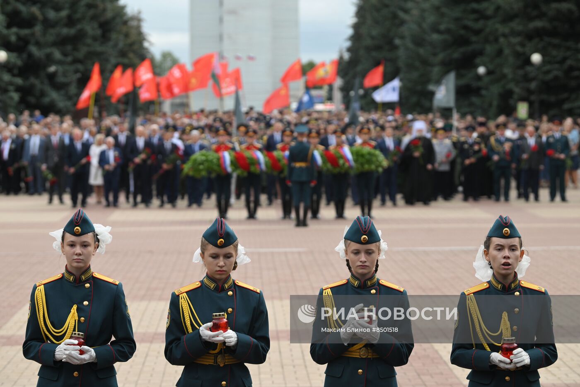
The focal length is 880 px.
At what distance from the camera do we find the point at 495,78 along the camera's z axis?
42.8 m

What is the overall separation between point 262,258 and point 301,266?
3.73 ft

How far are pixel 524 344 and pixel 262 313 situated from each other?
56.2 inches

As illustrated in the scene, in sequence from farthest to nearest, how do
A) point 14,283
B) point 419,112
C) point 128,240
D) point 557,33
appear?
1. point 419,112
2. point 557,33
3. point 128,240
4. point 14,283

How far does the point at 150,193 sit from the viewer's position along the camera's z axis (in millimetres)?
23969

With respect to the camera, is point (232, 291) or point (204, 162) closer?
point (232, 291)

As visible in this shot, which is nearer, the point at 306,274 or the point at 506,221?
the point at 506,221

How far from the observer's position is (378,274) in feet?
41.7

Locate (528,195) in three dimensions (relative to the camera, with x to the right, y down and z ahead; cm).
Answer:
(665, 6, 2456)

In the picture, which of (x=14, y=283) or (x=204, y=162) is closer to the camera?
(x=14, y=283)

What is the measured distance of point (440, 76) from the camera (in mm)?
49812

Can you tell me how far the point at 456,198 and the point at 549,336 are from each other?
21.9 meters

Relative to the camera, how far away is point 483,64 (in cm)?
4456

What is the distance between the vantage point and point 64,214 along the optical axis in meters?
21.9

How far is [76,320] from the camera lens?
4812mm

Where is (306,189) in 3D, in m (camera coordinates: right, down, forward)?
(0.35, -0.08, 18.59)

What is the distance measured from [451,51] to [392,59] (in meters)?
24.7

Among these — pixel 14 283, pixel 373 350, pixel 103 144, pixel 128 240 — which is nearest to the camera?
pixel 373 350

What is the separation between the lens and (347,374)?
186 inches

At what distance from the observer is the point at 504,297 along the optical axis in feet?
15.5

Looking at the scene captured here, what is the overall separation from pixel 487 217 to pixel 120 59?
46.6 meters

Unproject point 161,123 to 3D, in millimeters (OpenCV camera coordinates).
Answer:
(-4901, -2652, 33500)

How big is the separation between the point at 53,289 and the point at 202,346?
3.09 ft
